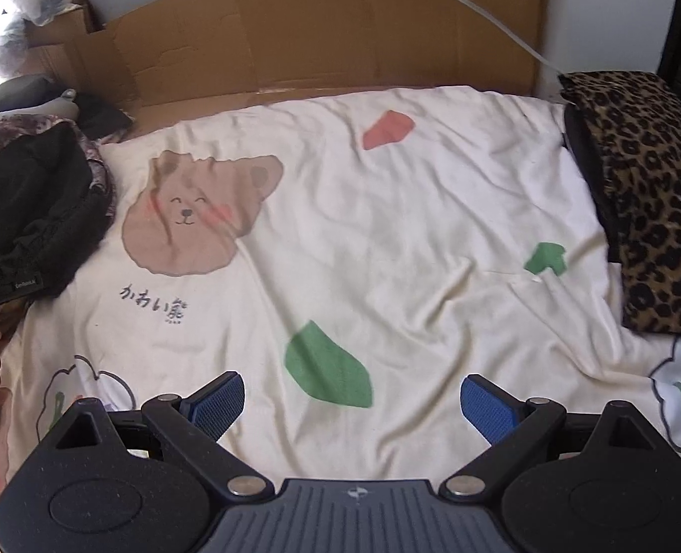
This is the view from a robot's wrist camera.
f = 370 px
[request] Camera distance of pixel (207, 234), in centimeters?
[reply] That's 36.6 cm.
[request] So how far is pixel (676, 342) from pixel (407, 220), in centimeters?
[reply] That's roughly 27.0 cm.
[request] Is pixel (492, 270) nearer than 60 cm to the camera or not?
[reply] Yes.
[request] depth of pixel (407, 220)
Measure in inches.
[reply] About 13.2 in.
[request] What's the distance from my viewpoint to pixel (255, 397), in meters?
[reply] Around 0.263 m.
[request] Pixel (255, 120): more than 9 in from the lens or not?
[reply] Yes.
